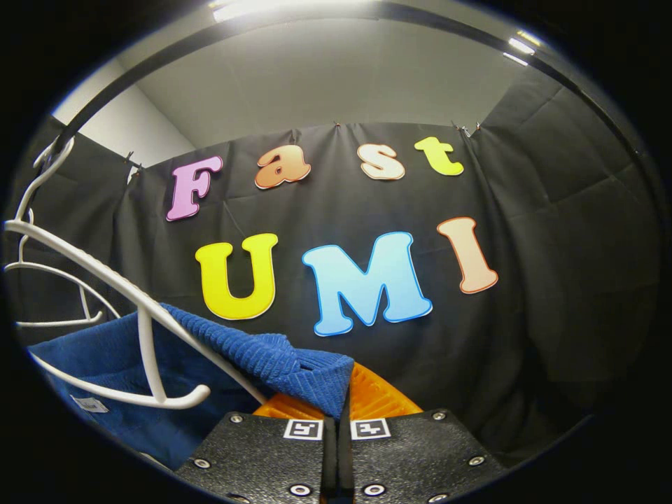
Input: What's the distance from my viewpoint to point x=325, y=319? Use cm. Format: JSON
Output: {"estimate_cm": 60.4}
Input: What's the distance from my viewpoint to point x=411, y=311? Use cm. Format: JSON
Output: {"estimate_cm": 62.0}
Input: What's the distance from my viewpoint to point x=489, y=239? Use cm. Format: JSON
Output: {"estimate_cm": 72.0}
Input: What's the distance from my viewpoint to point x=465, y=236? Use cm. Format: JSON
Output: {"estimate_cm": 71.1}
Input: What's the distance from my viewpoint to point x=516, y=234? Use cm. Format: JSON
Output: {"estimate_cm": 67.4}
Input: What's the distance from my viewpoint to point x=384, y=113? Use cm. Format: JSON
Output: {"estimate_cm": 189.3}
